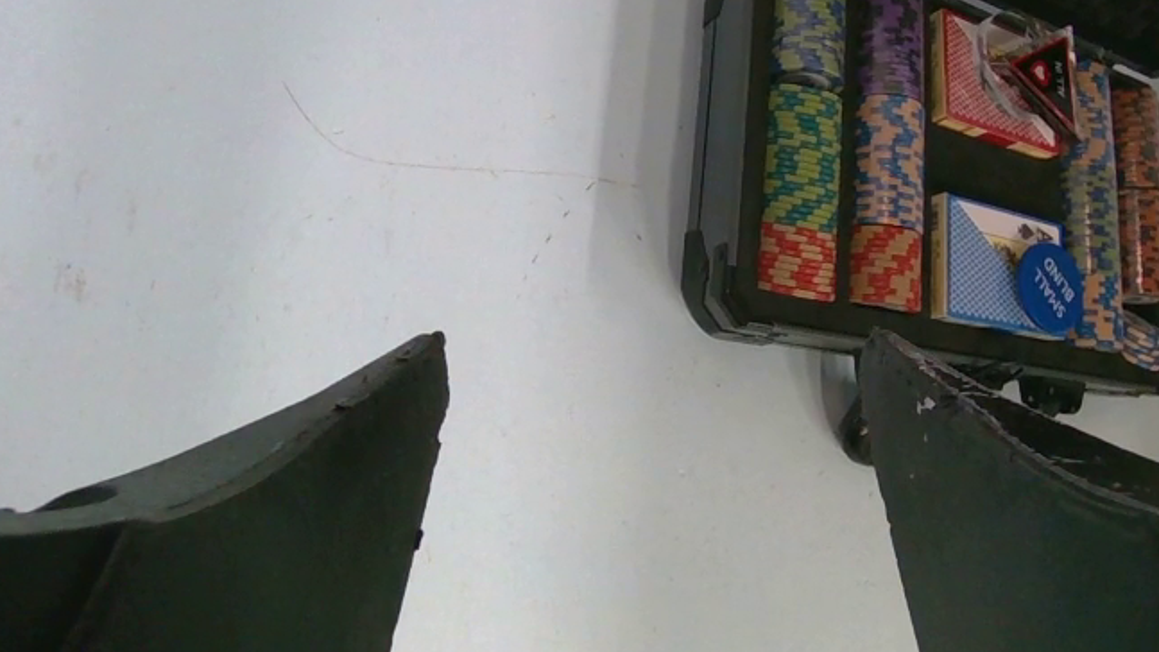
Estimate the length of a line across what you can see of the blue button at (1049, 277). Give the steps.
Physical size ≈ 4.7 cm
Edge pixels: (1049, 244), (1049, 332)
Size in the image = 332 − 244 = 88 px
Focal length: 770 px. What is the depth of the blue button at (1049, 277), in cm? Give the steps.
Depth = focal length × physical size ÷ size in the image = 770 × 4.7 ÷ 88 = 41.1 cm
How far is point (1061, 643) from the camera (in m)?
0.075
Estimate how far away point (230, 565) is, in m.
0.074
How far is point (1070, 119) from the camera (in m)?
0.427
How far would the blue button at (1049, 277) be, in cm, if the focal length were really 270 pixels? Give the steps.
Depth = focal length × physical size ÷ size in the image = 270 × 4.7 ÷ 88 = 14.4 cm
